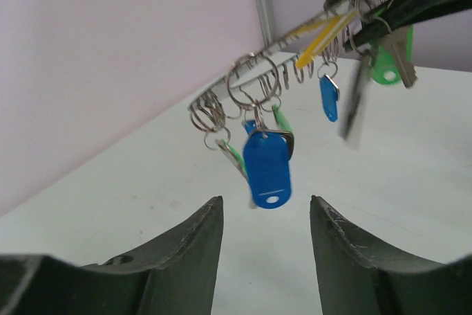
Query: The blue tag at <265, 147> length? Reply in plain English.
Result: The object referred to as the blue tag at <265, 147> is roughly 39 millimetres long.
Query: Looking at the blue tag at <265, 147>, how wide is it? Reply in plain English.
Result: The blue tag at <265, 147> is approximately 20 millimetres in width.
